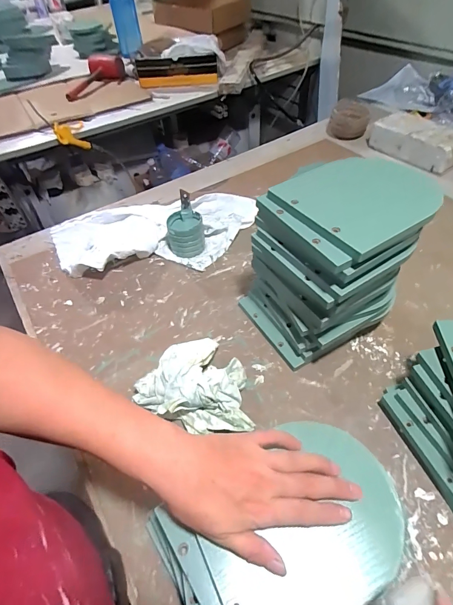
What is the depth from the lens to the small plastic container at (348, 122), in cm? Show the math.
Opposite edges: (356, 101), (342, 140)
Physical span parallel to the image plane ~ 11.2 cm
Span in pixels = sqrt((356 - 342)**2 + (140 - 101)**2) = 41 px
Focal length ~ 350 px
Distance from the camera = focal length * physical span / span in pixels = 350 * 11.2 / 41 = 95.6 cm
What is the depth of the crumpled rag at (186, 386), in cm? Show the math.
Opposite edges: (134, 386), (245, 386)
Physical span parallel to the image plane ~ 14.4 cm
Span in pixels = 245 - 134 = 111 px
Distance from the camera = focal length * physical span / span in pixels = 350 * 14.4 / 111 = 45.4 cm
